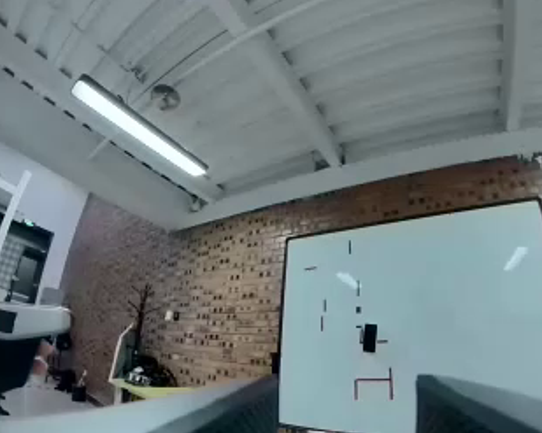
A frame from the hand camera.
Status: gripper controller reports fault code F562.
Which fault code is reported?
Fault code F562

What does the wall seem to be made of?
The wall behind the board seems to be made of brick.

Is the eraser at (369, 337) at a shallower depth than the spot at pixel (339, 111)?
yes

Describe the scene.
This is an indoor room seen from a tilted angle, with a white beamed ceiling and a long, lit light fixture. A large whiteboard with a few dark and red marks stands in front of a brick wall. On the left are a doorway, some furniture and assorted items.

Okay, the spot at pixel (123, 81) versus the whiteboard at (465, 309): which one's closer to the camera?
the whiteboard at (465, 309)

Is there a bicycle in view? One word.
No

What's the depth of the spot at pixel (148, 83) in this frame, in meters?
around 2.05 m

